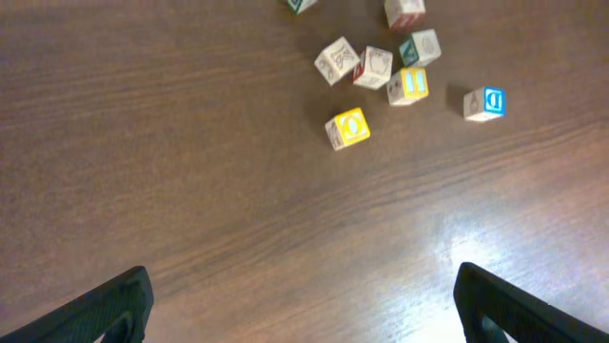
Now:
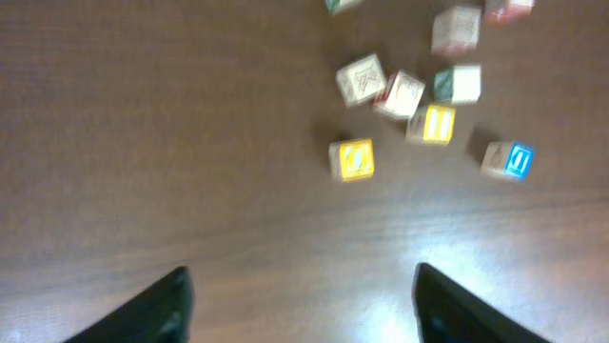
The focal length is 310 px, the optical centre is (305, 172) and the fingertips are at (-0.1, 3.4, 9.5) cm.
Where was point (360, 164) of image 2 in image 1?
[357, 131]
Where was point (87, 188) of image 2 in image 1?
[115, 205]
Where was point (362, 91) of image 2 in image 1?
[340, 69]
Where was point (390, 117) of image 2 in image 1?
[371, 87]
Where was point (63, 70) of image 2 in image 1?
[79, 103]
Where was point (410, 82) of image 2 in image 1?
[379, 52]
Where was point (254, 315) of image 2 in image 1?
[296, 301]
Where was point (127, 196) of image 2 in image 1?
[153, 206]
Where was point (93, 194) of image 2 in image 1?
[122, 210]
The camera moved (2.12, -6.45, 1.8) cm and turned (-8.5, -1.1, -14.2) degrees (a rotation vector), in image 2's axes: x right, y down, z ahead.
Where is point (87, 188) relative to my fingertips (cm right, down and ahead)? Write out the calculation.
Same point in image 1: (115, 205)
Lens distortion: small
Without the rotation = (115, 205) rotated by (8.5, 1.1, 14.2) degrees = (125, 113)
Parallax in y = 113 - 188 = -75 px
Pixels from centre = 113 - 172 = -59 px
Depth = (focal length × move down - pixels from centre × move ahead) / parallax = (310 × (-6.45) - (-59) × 1.8) / (-75) = (-1999.5 - (-106.2)) / (-75) = -1893.3 / (-75) = 25.2 cm
Right of the camera ≈ -18.0 cm
Down from the camera ≈ 1.3 cm
Offset = (right, down, depth) - fingertips = (-18.0, 1.3, 25.2) - (-0.1, 3.4, 9.5) = (-17.9, -2.1, 15.7) cm
Is that point where the fingertips would close? no
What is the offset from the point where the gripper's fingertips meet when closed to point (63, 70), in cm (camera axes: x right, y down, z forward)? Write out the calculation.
Same point in image 1: (79, 103)
Lens distortion: small
Without the rotation = (79, 103) rotated by (8.5, 1.1, 14.2) degrees = (106, -2)
Parallax in y = -2 - 70 = -72 px
Pixels from centre = -2 - 172 = -174 px
Depth = (focal length × move down - pixels from centre × move ahead) / parallax = (310 × (-6.45) - (-174) × 1.8) / (-72) = (-1999.5 - (-313.2)) / (-72) = -1686.3 / (-72) = 23.4 cm
Right of the camera ≈ -18.5 cm
Down from the camera ≈ -7.9 cm
Offset = (right, down, depth) - fingertips = (-18.5, -7.9, 23.4) - (-0.1, 3.4, 9.5) = (-18.4, -11.3, 13.9) cm
Is that point where the fingertips would close? no
